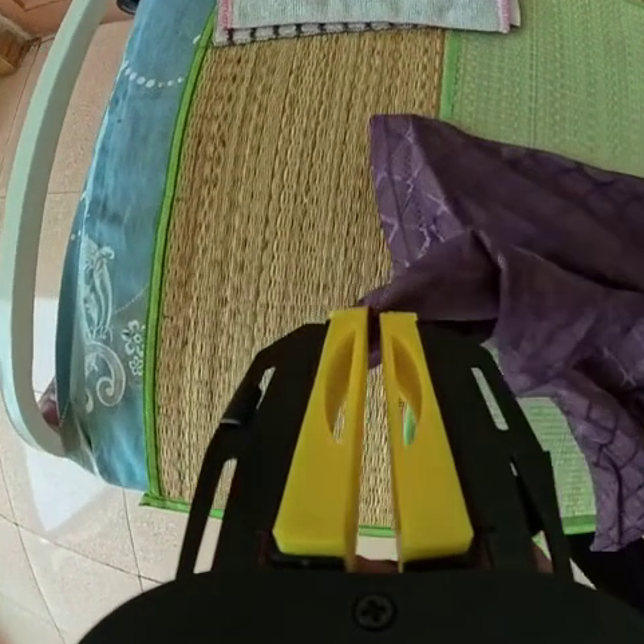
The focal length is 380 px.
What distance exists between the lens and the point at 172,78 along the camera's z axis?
363 millimetres

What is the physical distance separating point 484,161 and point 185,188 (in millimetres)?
306

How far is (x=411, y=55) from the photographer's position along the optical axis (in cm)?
34.5

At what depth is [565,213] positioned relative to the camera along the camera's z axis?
323mm

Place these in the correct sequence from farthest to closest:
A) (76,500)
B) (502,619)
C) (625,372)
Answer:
(76,500) > (625,372) > (502,619)

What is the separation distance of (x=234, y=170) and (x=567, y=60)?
412mm

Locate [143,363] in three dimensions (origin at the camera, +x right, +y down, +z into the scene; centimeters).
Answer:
(-19.3, 4.3, 38.5)

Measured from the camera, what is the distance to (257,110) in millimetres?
361

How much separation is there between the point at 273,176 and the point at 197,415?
258 millimetres

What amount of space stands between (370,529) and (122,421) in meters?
0.301

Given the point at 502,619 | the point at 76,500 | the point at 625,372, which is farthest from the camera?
the point at 76,500

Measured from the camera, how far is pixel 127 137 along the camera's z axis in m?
0.371

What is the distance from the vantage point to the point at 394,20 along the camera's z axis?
0.327 meters

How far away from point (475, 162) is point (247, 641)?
0.388 m

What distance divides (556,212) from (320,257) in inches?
9.69

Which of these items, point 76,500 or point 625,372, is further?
point 76,500

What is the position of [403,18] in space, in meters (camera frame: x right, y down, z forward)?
(0.077, -0.332, 0.325)

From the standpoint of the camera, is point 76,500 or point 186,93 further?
point 76,500

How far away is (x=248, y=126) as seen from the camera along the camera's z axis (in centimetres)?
36.3

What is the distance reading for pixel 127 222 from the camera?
1.235 ft

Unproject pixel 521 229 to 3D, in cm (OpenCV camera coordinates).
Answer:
(19.1, -9.1, 32.4)

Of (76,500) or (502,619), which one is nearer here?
(502,619)

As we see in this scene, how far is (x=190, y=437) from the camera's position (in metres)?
0.386
